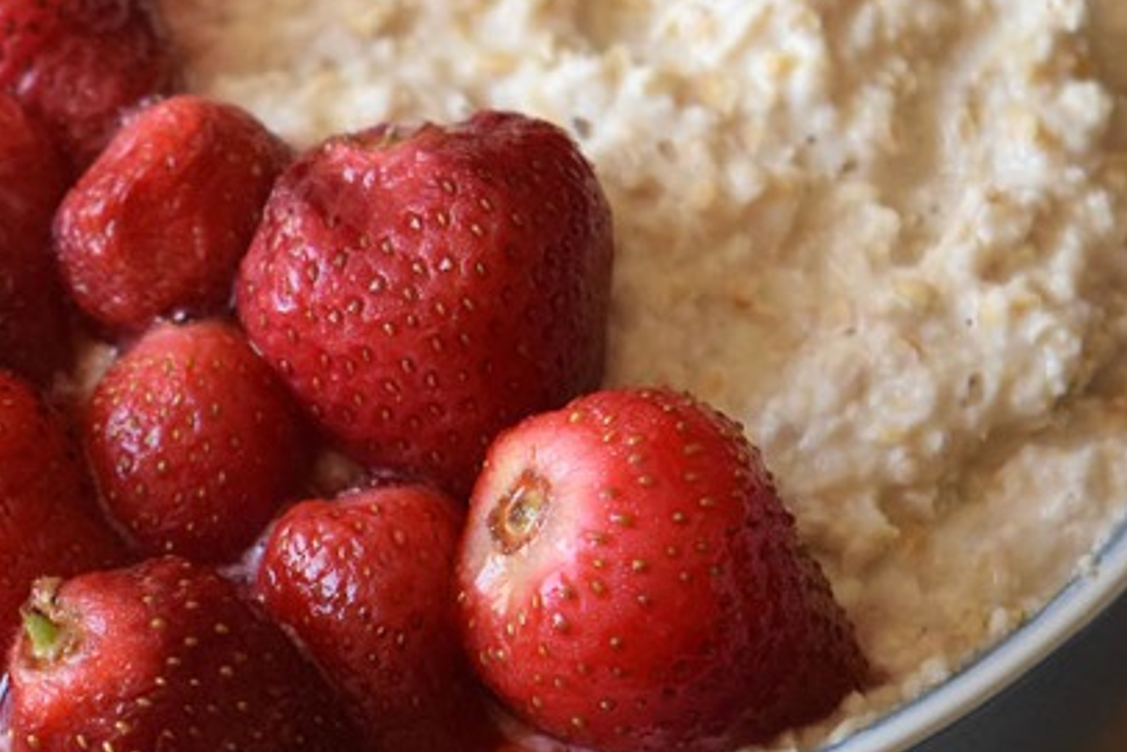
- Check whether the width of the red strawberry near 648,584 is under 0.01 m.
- no
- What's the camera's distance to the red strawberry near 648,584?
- Somewhere near 0.391 m.
